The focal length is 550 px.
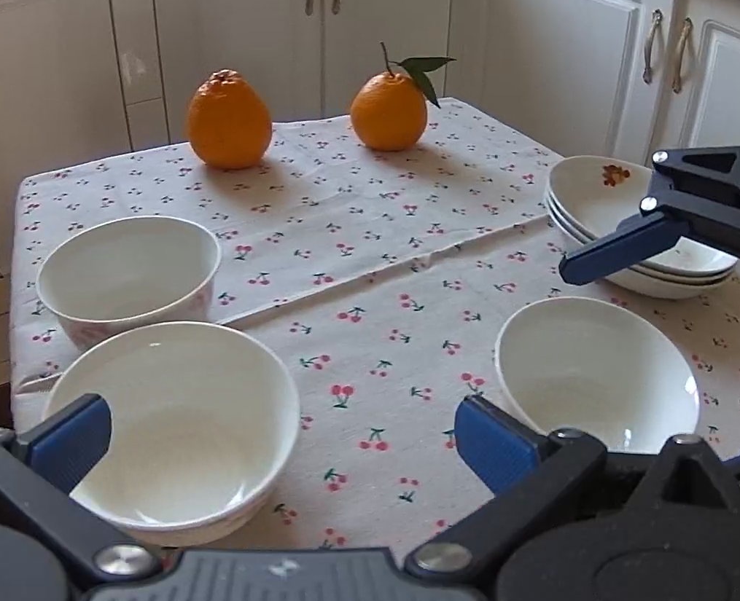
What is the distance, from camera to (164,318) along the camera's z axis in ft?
0.85

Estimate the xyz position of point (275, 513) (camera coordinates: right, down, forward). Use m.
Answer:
(-0.041, 0.099, 0.234)

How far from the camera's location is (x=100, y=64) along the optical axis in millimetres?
910

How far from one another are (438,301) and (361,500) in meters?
0.16

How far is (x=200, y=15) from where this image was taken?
37.98 inches

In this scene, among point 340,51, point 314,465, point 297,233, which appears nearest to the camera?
point 314,465

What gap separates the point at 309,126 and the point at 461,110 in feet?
0.71

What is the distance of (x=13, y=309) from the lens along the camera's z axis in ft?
1.07

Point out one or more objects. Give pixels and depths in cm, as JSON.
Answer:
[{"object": "cherry-print tablecloth", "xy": [363, 249], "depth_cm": 40.8}, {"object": "plain white deep plate", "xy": [596, 373], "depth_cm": 29.8}]

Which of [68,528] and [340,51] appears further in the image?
[340,51]

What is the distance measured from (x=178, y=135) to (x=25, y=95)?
353mm

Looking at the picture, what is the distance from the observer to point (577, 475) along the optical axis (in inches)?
3.54

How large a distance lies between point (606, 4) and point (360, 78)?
62.8 cm

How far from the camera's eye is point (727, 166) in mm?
192

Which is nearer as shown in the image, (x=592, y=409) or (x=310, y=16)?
(x=592, y=409)

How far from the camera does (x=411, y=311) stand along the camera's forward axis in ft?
1.17

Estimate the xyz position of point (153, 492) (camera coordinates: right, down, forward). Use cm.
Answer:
(-10.0, 9.3, 23.2)

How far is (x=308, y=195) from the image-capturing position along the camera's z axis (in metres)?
0.47
